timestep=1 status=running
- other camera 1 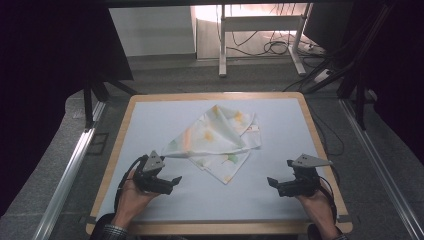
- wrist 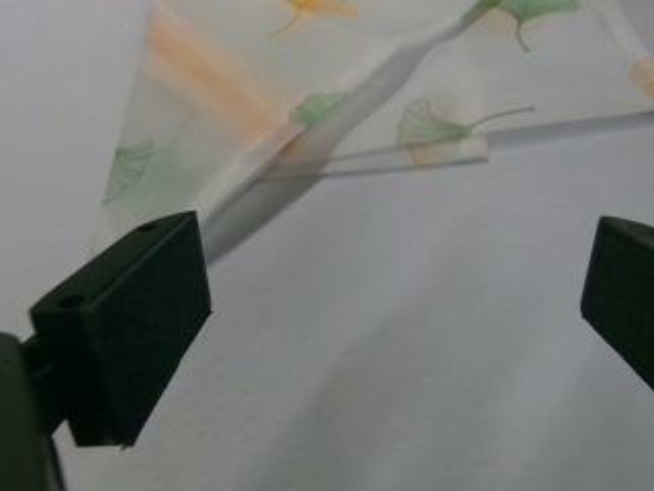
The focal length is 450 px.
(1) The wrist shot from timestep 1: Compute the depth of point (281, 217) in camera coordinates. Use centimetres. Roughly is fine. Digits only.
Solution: 19
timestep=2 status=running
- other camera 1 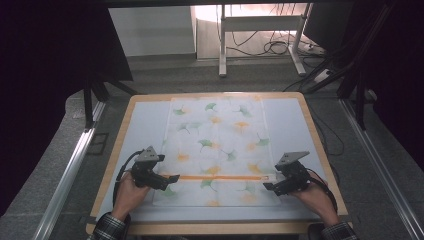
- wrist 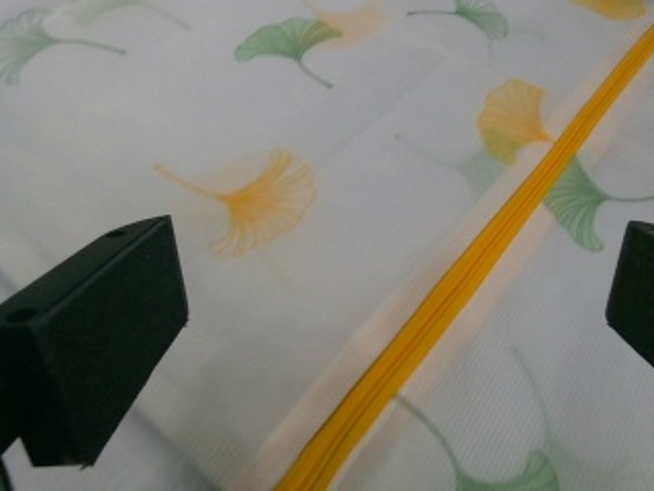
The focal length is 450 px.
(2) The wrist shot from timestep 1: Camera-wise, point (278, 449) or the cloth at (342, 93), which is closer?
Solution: point (278, 449)
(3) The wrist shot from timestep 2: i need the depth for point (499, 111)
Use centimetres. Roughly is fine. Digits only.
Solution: 21
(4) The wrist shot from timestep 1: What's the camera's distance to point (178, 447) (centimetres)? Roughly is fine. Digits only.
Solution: 15
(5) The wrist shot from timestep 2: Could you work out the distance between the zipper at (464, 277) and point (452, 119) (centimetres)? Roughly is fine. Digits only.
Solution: 8
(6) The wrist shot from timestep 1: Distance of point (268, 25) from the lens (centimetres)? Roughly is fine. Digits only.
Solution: 22
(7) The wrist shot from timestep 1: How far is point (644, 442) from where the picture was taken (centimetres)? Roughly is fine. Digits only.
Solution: 13
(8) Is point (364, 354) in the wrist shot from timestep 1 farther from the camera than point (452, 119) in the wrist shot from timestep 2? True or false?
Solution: false
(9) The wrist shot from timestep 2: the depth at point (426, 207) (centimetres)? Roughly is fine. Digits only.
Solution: 18
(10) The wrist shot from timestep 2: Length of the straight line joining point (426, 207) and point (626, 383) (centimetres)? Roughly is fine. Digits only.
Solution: 10
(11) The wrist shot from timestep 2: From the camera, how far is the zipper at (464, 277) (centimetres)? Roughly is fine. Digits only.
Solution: 16
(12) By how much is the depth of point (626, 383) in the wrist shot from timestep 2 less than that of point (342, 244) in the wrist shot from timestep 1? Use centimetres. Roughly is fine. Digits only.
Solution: 4
